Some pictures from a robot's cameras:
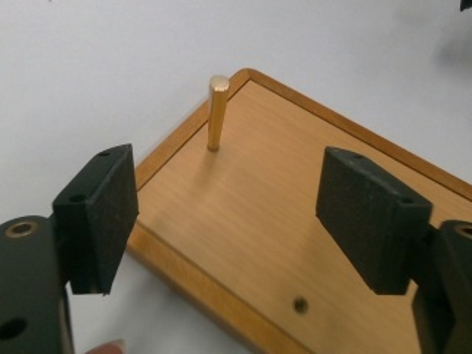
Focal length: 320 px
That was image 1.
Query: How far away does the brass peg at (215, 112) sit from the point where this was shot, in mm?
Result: 133
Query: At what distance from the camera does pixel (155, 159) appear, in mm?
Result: 150
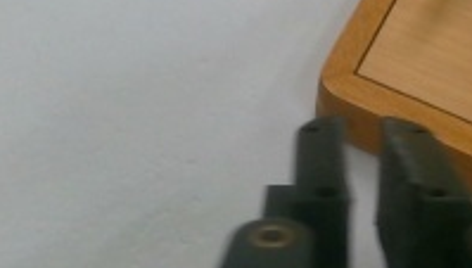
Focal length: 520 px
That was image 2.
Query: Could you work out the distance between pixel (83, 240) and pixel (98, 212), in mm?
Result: 8
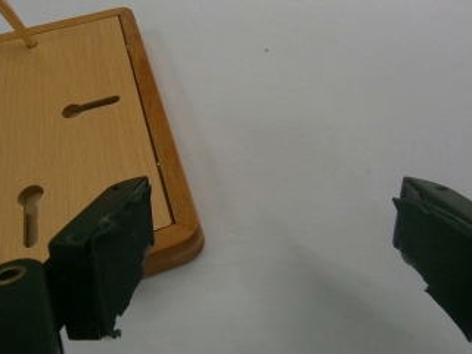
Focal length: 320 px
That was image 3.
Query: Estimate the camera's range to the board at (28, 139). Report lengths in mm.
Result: 151
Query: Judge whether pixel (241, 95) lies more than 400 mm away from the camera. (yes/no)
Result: No.
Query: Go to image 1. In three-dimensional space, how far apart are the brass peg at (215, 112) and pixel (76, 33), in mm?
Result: 147
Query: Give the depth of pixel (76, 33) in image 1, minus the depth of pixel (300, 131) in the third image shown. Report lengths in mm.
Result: 37
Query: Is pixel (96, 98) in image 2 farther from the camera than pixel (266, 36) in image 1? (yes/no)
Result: No.
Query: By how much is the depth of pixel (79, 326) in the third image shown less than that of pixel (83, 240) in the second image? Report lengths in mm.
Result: 68
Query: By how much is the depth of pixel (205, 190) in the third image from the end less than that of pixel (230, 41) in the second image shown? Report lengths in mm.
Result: 22
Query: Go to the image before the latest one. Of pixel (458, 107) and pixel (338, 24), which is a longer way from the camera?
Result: pixel (338, 24)
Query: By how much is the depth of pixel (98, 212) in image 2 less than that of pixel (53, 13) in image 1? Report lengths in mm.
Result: 79
